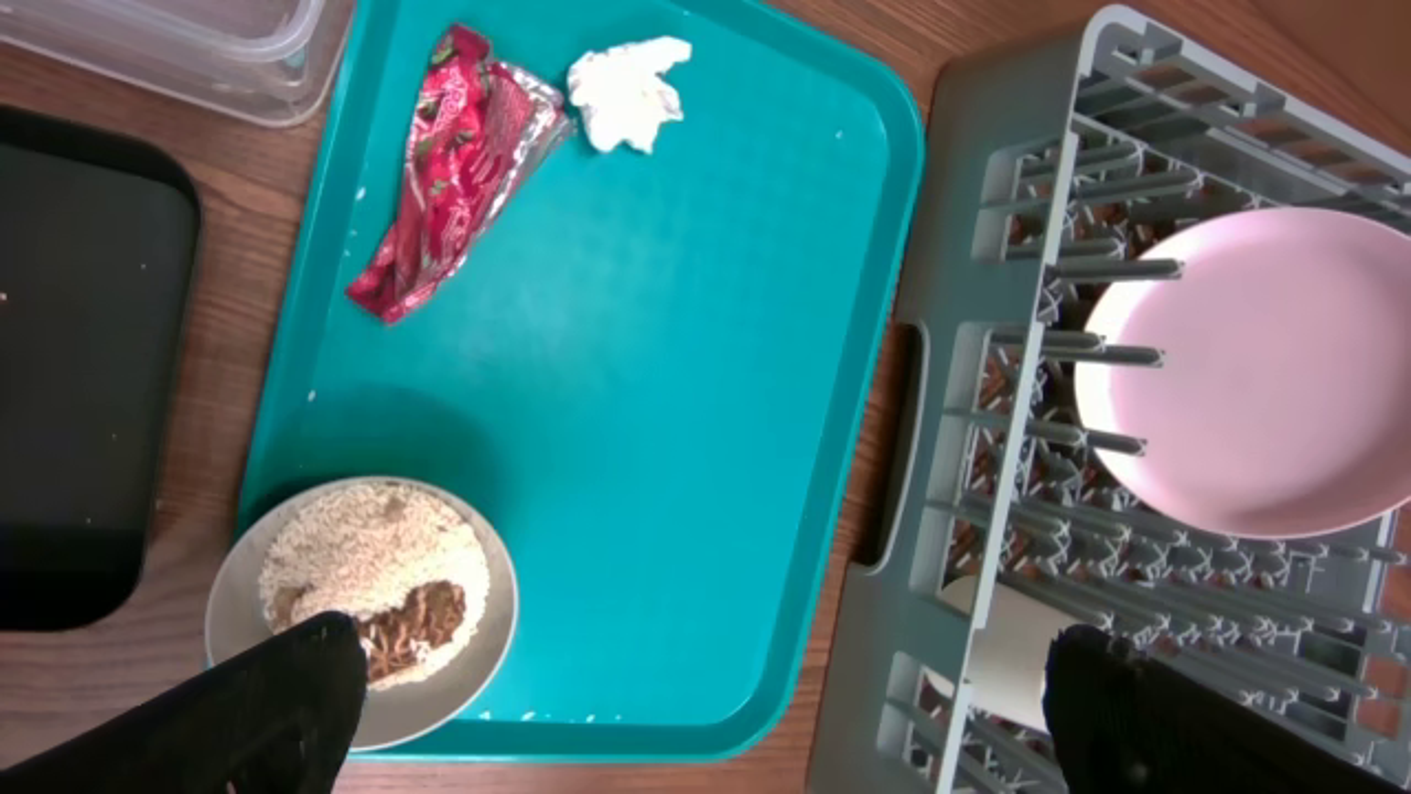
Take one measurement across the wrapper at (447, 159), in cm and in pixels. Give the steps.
True size ≈ 12.7 cm
Edges: (347, 294), (516, 68)
Size in the image = √((516 - 347)² + (294 - 68)²) = 282 px
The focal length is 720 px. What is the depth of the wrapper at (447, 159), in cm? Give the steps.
Distance = focal length · true size / size in the image = 720 · 12.7 / 282 = 32.4 cm
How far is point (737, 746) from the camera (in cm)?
41.8
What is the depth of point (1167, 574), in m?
0.553
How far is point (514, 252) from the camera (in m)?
0.352
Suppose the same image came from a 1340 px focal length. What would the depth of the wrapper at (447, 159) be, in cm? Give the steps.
Distance = focal length · true size / size in the image = 1340 · 12.7 / 282 = 60.3 cm
